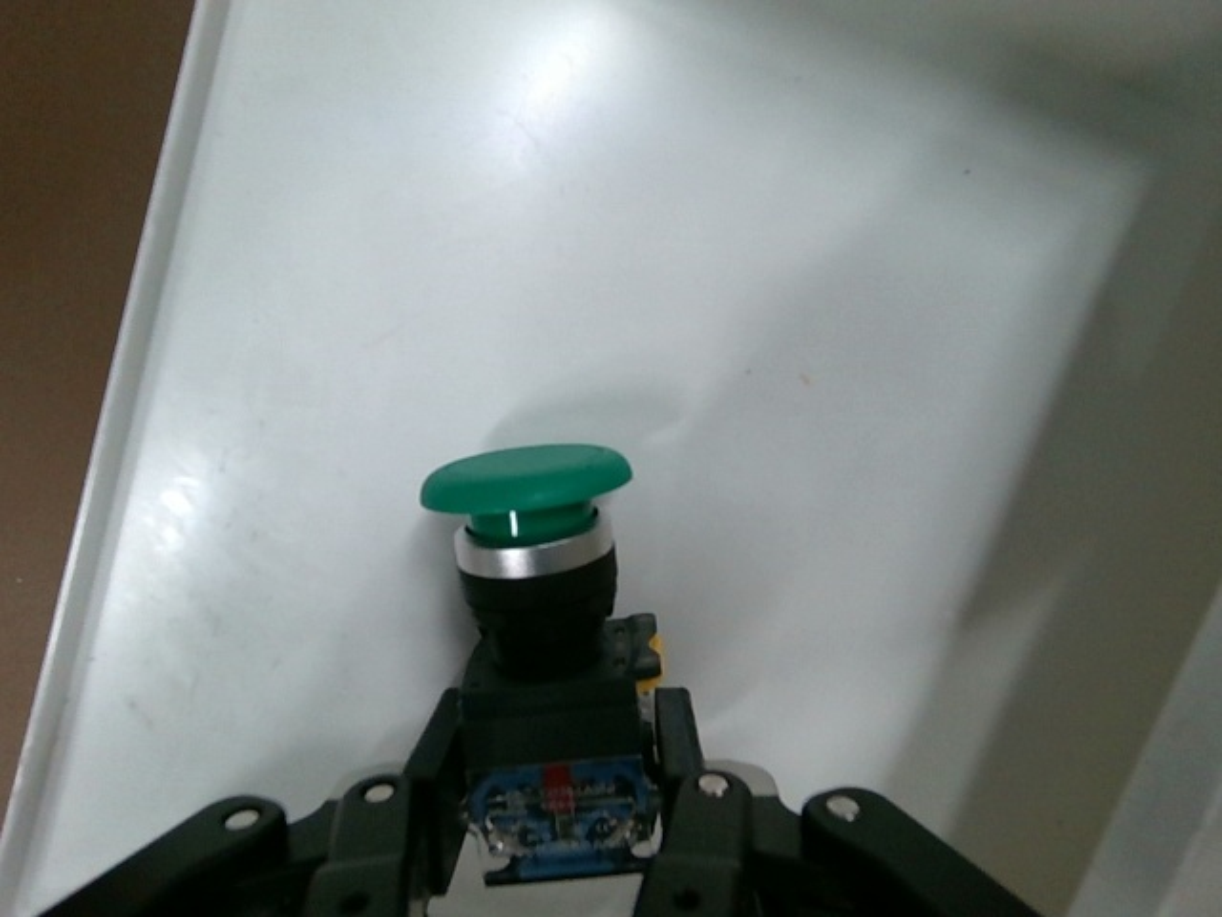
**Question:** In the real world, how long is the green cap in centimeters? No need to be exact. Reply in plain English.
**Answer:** Best guess, 3 centimeters.

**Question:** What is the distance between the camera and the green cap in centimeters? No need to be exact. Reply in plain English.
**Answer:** Its depth is about 13 centimeters.

